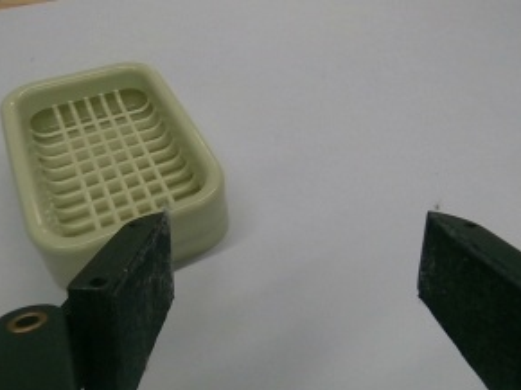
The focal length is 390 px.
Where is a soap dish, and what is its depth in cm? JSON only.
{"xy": [114, 160], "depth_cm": 19.9}
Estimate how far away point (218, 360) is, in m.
0.159
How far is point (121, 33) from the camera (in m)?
0.313
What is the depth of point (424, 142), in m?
0.246
